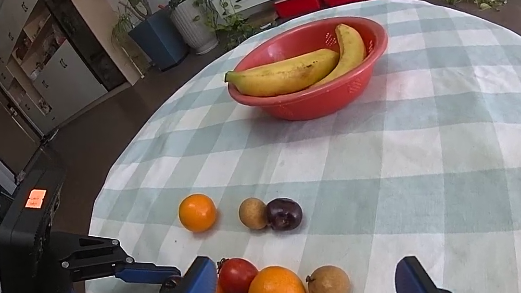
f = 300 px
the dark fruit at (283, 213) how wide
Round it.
3 cm
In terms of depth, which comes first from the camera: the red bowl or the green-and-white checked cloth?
the green-and-white checked cloth
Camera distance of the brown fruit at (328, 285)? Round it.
18 cm
